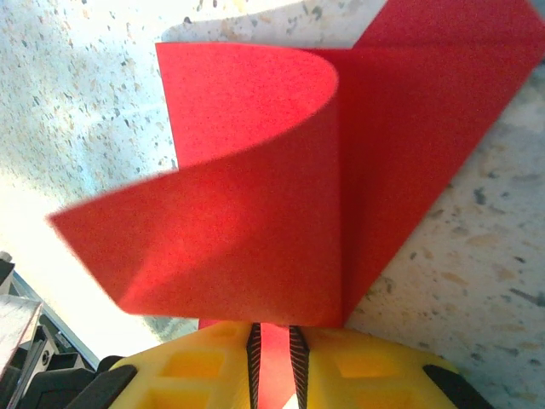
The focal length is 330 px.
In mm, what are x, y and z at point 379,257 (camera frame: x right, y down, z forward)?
(21, 10, 65)

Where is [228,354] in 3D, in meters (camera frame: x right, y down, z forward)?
(-0.009, 0.030, 0.068)

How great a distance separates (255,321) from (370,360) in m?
0.029

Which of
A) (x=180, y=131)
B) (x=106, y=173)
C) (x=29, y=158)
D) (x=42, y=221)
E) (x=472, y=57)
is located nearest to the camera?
(x=472, y=57)

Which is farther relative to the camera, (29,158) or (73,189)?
(29,158)

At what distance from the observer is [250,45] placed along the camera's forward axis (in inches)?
2.48

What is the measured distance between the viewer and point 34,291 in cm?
49.1

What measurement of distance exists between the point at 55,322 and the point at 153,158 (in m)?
0.488

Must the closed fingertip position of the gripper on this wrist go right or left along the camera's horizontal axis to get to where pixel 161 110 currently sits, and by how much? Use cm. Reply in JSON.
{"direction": "left", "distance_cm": 3.3}

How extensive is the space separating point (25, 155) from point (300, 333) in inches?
8.55

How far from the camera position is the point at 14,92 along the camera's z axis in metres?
0.171

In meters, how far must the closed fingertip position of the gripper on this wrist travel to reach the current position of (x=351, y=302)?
0.027

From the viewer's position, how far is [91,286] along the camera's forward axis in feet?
0.770

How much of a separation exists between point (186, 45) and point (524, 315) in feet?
0.269

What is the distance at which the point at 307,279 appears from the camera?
78mm

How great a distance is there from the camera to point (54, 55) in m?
0.123

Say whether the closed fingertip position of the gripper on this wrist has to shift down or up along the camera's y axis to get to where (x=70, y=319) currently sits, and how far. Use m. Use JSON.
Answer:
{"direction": "down", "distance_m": 0.088}

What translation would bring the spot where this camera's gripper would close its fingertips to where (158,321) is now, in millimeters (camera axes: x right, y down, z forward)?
(-60, 23, 76)

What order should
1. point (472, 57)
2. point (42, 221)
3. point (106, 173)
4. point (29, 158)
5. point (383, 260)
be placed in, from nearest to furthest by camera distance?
point (472, 57) → point (383, 260) → point (106, 173) → point (29, 158) → point (42, 221)

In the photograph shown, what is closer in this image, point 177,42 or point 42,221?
point 177,42

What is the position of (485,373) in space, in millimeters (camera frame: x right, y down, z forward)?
(39, 30, 60)

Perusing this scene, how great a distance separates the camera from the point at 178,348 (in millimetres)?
70

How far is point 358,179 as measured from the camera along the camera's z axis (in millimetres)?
64

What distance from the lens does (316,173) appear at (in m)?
0.066

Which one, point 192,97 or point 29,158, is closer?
point 192,97

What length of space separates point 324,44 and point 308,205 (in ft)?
0.099

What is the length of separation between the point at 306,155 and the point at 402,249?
0.025 meters
